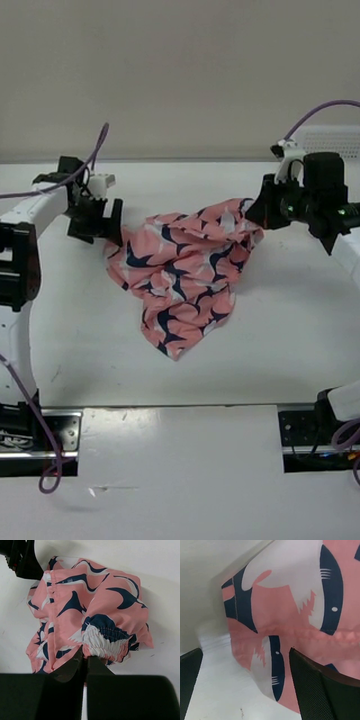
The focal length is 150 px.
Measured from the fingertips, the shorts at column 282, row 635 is 0.04 m away.
